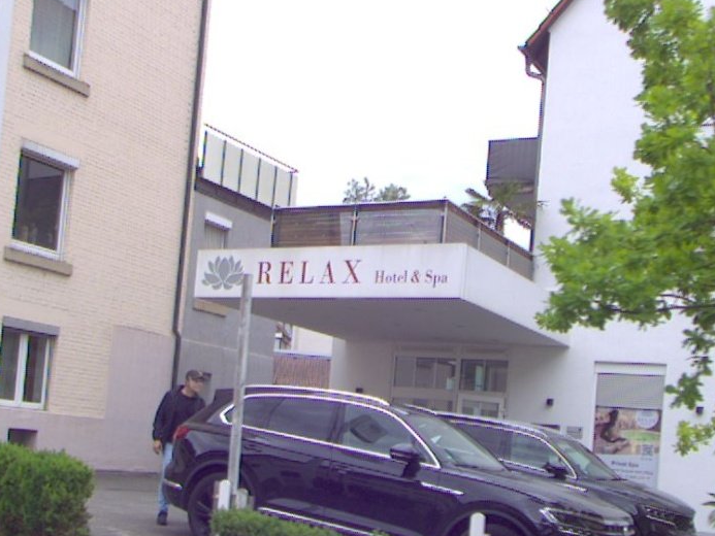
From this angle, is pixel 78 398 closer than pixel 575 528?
No

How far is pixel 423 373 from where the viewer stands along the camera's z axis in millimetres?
21712

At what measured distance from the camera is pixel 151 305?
20.6m

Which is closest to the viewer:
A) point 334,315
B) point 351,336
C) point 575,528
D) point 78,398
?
point 575,528

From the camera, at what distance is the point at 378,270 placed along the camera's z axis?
50.0 ft

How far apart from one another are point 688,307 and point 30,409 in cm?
1447

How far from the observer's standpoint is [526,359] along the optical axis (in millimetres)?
19158

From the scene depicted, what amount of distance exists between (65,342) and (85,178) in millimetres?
2959

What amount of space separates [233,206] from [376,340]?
4.94 metres

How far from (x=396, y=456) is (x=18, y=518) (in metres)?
3.39

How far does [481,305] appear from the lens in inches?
594

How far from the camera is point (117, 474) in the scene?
762 inches

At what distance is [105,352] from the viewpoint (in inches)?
767

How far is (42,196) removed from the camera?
70.5 ft

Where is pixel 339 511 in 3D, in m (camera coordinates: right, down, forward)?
(-0.17, 2.19, 9.29)

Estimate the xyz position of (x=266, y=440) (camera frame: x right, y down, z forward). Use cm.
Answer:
(-89, 162, 983)

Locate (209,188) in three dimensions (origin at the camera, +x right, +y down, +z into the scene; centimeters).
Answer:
(-319, -162, 2240)

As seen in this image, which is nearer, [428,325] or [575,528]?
[575,528]

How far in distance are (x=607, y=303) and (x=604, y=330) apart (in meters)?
0.14

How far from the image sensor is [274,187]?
2444cm

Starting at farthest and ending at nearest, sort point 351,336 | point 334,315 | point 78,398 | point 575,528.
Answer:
point 351,336
point 78,398
point 334,315
point 575,528

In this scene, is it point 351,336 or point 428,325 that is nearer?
point 428,325

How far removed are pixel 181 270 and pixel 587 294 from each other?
17094 mm
